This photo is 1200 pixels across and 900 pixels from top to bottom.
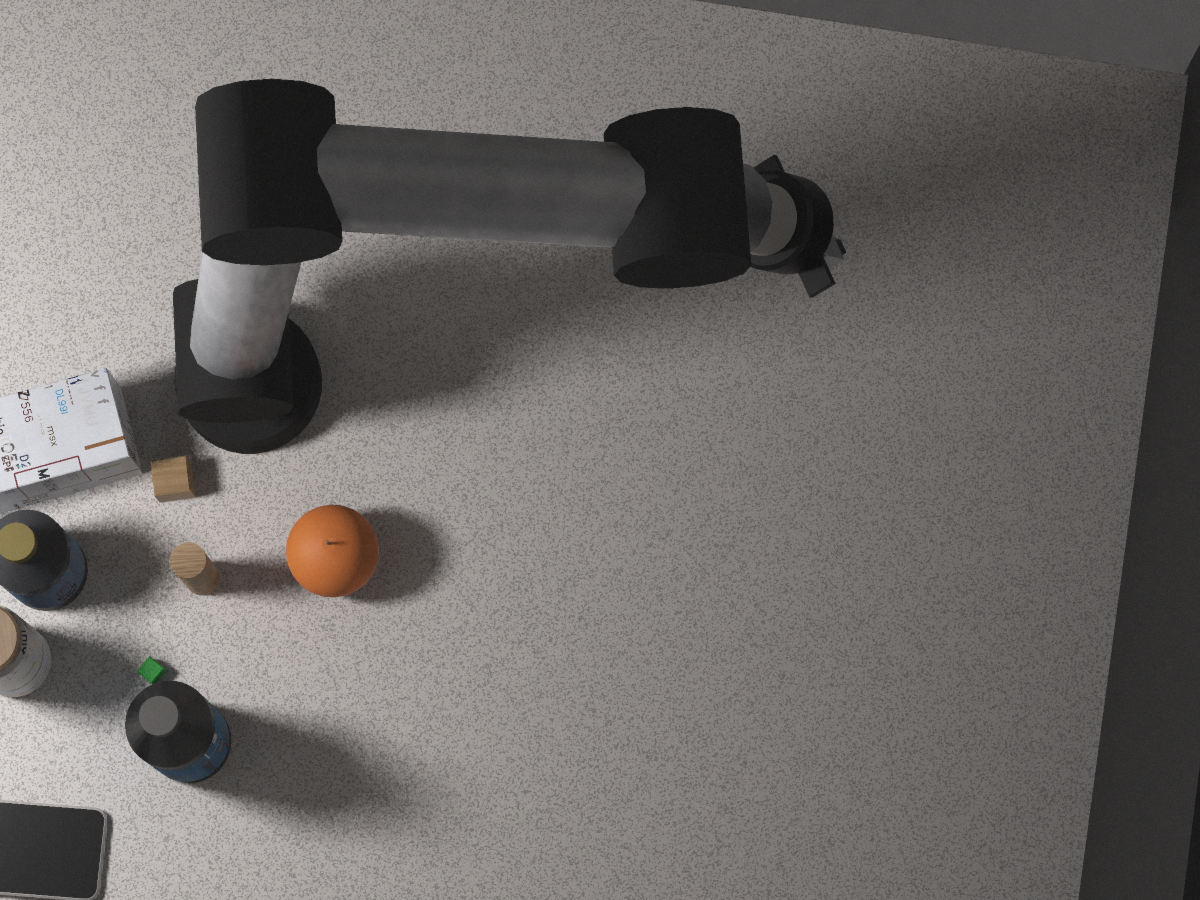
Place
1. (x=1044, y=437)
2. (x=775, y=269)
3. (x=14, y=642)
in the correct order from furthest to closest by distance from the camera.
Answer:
(x=1044, y=437) → (x=14, y=642) → (x=775, y=269)

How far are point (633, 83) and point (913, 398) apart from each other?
358mm

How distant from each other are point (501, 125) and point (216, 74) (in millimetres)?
246

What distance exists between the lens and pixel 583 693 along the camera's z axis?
8.454 ft

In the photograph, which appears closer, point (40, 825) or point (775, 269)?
point (775, 269)

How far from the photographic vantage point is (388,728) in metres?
2.572

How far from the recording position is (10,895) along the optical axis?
2.544 m

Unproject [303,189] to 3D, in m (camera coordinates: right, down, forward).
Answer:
(-0.188, -0.166, 2.014)

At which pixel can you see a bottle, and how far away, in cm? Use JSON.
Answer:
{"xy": [40, 561], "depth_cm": 248.6}

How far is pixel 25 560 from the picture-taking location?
247.2cm

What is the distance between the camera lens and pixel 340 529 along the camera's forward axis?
253.8 centimetres

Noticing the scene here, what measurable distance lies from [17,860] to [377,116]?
26.99 inches

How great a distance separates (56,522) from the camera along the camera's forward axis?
2511 mm

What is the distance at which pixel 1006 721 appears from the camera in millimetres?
2569

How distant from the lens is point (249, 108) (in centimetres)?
201.8

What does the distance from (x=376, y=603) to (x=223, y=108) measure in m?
0.667

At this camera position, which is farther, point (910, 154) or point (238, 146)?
point (910, 154)

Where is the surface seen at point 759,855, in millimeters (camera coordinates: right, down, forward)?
(128, 326, 2549)
